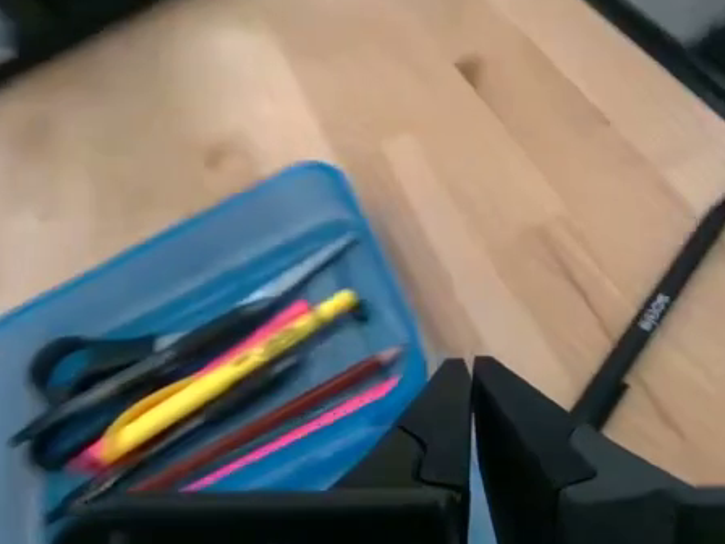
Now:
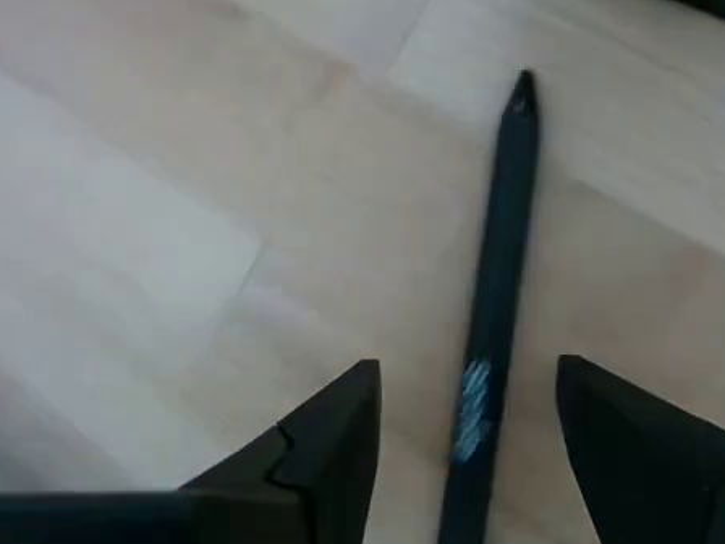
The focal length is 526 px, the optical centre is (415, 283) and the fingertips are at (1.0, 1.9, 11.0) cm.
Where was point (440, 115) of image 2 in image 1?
[680, 196]
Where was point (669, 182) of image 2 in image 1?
out of view
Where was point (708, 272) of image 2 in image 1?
out of view
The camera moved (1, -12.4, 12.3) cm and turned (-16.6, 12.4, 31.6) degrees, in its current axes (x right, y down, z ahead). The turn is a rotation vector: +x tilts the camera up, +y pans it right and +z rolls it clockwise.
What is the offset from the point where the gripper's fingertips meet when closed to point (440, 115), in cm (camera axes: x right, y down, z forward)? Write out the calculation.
Same point in image 1: (680, 196)
Lens distortion: small
Corrected for the turn = (680, 196) rotated by (16.6, -12.4, -31.6) degrees = (449, -62)
Shift in y = -62 - 115 = -177 px
Pixels from centre = -62 - 283 = -345 px
Depth = (focal length * move down - pixels from centre * move ahead) / shift = (526 * (-12.4) - (-345) * 12.3) / (-177) = (-6522.4 - (-4243.5)) / (-177) = -2278.9 / (-177) = 12.9 cm
Right of the camera = (x - centre x) * depth / focal length = (440 - 415) * 12.9 / 526 = 0.6 cm
Down from the camera = (y - centre y) * depth / focal length = (115 - 283) * 12.9 / 526 = -4.1 cm
Offset = (right, down, depth) - fingertips = (0.6, -4.1, 12.9) - (1.0, 1.9, 11.0) = (-0.4, -6.0, 1.9) cm
Between the fingers? no
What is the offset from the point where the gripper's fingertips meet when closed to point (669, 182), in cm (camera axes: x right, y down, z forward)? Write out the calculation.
Same point in image 1: out of view, so can't triangulate
Estimated depth: about 11.8 cm
Right of the camera = (x - centre x) * depth / focal length = (669 - 415) * 11.8 / 526 = 5.7 cm
Down from the camera = (y - centre y) * depth / focal length = (182 - 283) * 11.8 / 526 = -2.3 cm
Offset = (right, down, depth) - fingertips = (5.7, -2.3, 11.8) - (1.0, 1.9, 11.0) = (4.7, -4.2, 0.8) cm
Between the fingers? no
